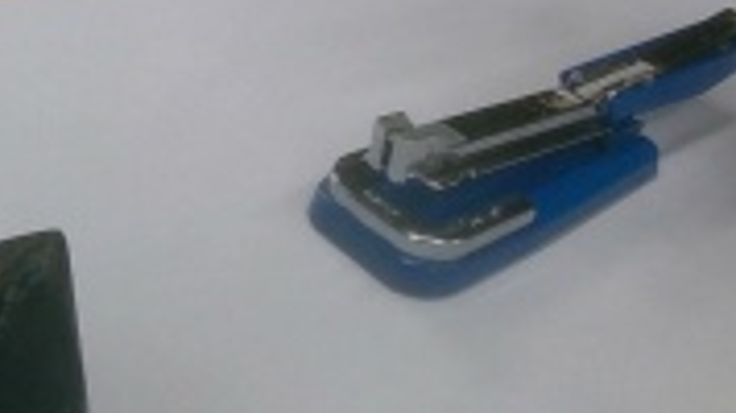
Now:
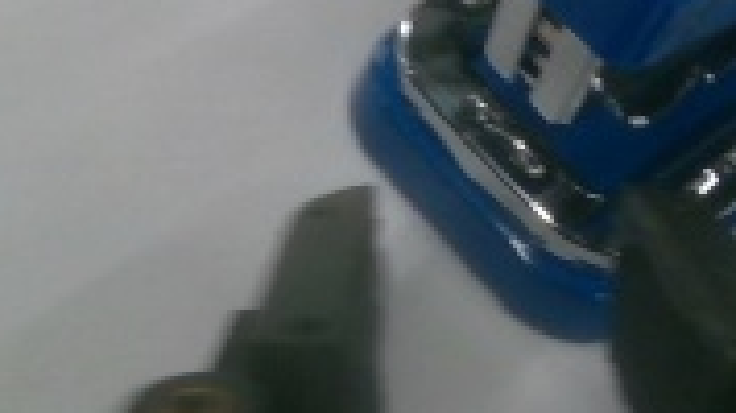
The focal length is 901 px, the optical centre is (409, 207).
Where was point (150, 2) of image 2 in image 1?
[207, 176]
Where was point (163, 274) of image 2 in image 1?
[223, 273]
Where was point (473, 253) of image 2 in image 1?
[371, 263]
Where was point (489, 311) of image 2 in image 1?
[381, 288]
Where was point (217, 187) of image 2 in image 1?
[245, 243]
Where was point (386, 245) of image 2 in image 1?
[329, 264]
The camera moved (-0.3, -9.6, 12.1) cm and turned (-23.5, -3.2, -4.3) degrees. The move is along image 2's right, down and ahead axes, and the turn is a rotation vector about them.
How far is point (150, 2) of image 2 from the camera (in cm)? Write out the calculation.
Same point in image 1: (207, 176)
Lens distortion: small
Without the rotation = (207, 176) rotated by (23.5, 3.2, 4.3) degrees = (259, -235)
Disparity in y = -235 - 2 = -237 px
Pixels from centre = -235 - 207 = -442 px
Depth = (focal length × move down - pixels from centre × move ahead) / disparity = (901 × (-9.6) - (-442) × 12.1) / (-237) = (-8649.6 - (-5348.2)) / (-237) = -3301.4 / (-237) = 13.9 cm
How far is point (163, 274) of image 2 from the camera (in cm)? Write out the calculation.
Same point in image 1: (223, 273)
Lens distortion: small
Without the rotation = (223, 273) rotated by (23.5, 3.2, 4.3) degrees = (276, -121)
Disparity in y = -121 - 274 = -395 px
Pixels from centre = -121 - 207 = -328 px
Depth = (focal length × move down - pixels from centre × move ahead) / disparity = (901 × (-9.6) - (-328) × 12.1) / (-395) = (-8649.6 - (-3968.8)) / (-395) = -4680.8 / (-395) = 11.9 cm
